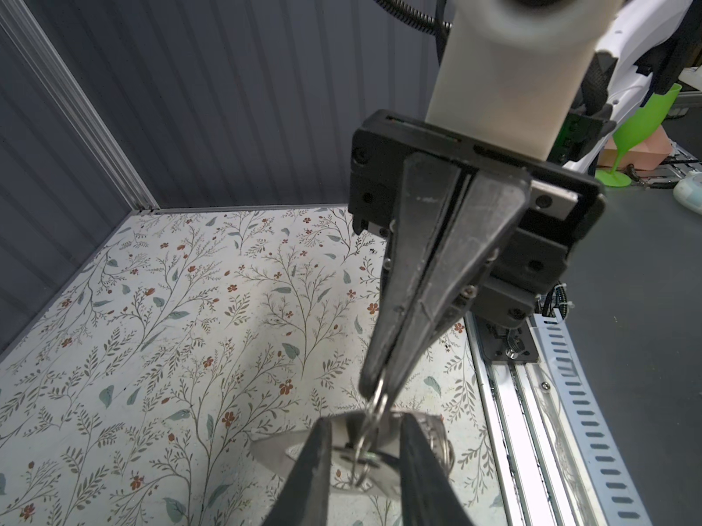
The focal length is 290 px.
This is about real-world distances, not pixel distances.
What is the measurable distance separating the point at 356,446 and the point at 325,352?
1.124 feet

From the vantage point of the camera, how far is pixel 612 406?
33.4 cm

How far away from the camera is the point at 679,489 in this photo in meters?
0.279

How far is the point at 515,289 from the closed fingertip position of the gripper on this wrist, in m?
0.092

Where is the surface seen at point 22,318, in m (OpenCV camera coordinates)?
(-0.569, 0.090, 0.538)

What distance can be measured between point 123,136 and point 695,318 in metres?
1.067

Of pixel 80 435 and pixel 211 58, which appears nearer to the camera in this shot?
pixel 80 435

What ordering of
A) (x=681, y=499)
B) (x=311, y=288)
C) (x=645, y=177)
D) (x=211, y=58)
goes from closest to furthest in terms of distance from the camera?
(x=681, y=499), (x=311, y=288), (x=211, y=58), (x=645, y=177)

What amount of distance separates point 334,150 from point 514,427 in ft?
1.813

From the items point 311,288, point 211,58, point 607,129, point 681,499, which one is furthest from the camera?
point 211,58

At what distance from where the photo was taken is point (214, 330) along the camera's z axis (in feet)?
1.540

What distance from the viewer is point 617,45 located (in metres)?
0.208

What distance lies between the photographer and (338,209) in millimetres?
641

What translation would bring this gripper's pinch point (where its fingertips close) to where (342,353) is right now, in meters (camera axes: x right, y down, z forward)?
(-0.014, 0.068, 0.325)

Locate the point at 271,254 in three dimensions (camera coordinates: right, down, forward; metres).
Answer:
(-0.149, -0.014, 0.571)

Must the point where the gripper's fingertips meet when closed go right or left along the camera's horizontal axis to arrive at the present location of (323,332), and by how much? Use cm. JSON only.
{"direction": "left", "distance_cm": 4.3}

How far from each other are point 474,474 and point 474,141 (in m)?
0.331

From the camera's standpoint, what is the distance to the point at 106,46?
1.797ft

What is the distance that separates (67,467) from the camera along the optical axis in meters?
0.364

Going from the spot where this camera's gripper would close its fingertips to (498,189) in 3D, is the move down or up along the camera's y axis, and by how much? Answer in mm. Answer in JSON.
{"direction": "up", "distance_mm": 75}

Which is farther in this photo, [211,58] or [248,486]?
[211,58]

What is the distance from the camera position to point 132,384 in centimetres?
42.5

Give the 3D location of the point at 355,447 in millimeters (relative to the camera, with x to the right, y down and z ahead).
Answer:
(2, 52, 89)

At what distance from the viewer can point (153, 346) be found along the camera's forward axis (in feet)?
1.519

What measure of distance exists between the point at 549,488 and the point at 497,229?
343 mm

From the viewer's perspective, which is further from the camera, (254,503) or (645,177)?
(645,177)

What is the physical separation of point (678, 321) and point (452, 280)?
524 mm
